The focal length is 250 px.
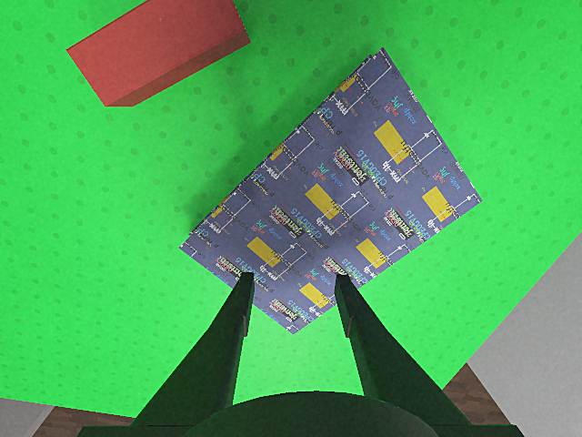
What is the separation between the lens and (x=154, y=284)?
21.3 centimetres

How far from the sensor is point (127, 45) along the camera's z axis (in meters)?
0.121

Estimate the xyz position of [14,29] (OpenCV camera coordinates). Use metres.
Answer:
(-0.154, -0.105, 0.140)

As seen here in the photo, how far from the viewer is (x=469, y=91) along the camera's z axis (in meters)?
0.161

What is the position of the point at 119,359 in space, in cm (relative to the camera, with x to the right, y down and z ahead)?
(-16.8, 13.7, 24.7)

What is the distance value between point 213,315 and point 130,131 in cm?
16.1

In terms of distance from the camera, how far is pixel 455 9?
0.144m

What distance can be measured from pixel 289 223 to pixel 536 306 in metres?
0.581

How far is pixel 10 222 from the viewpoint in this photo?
186mm

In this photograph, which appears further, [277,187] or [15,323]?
[15,323]

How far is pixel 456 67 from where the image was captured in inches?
6.12

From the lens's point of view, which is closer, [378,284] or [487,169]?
[487,169]

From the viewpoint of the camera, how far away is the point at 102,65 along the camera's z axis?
123 millimetres

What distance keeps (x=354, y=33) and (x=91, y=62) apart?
139 mm

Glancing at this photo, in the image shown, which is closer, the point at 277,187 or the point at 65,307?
the point at 277,187

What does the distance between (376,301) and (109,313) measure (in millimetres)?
239

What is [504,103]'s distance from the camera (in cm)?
16.5
